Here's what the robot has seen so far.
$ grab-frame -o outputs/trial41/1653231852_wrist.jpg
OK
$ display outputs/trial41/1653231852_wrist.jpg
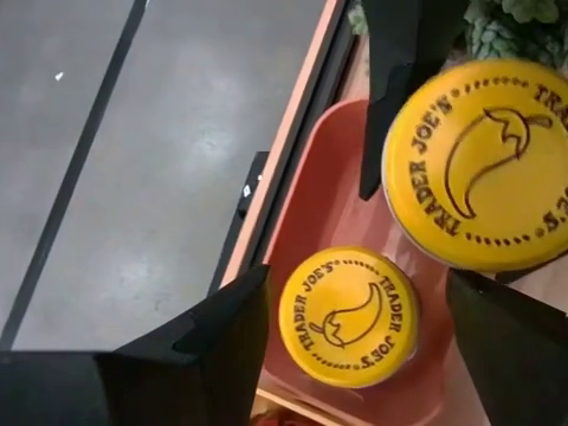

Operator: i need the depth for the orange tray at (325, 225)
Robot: about 9.9 inches
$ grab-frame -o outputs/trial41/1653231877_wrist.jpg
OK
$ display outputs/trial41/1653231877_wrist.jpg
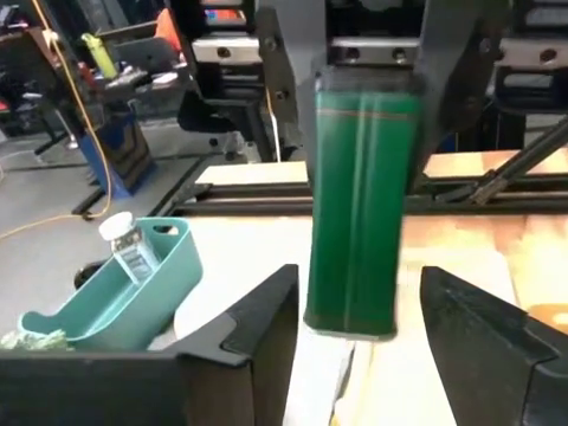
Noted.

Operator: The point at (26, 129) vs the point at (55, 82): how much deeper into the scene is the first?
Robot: about 109.1 inches
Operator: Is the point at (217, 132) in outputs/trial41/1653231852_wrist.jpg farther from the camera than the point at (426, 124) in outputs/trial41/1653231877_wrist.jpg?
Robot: yes
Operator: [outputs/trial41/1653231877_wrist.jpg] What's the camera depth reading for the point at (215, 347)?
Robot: about 2.5 inches
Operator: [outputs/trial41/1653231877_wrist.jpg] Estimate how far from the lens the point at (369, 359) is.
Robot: about 15.3 inches
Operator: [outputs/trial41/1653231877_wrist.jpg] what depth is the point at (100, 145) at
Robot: about 104.5 inches
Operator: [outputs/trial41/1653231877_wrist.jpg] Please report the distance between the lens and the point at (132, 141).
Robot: about 120.6 inches
